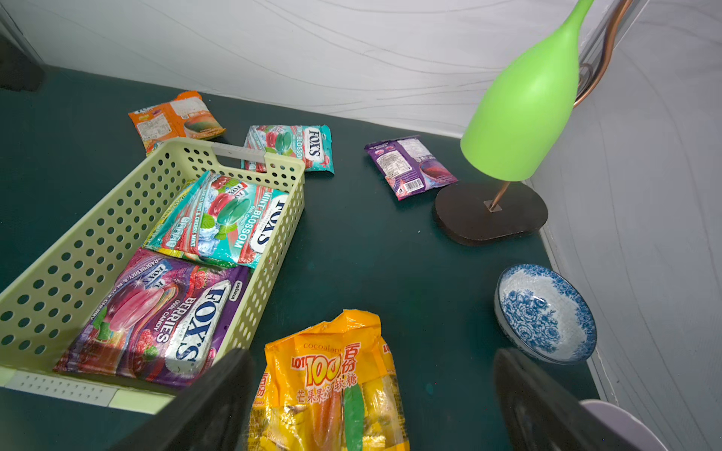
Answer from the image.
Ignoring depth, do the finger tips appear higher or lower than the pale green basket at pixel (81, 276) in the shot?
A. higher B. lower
B.
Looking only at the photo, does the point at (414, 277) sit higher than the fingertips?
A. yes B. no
A.
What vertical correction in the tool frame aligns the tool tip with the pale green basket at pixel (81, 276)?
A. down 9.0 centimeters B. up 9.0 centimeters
A.
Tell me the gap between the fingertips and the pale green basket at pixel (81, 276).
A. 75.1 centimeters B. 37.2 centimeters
B.
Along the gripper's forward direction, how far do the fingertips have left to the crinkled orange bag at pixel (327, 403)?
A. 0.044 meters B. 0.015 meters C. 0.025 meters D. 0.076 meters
D.
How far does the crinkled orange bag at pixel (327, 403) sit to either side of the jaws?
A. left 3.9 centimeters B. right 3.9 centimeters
A.
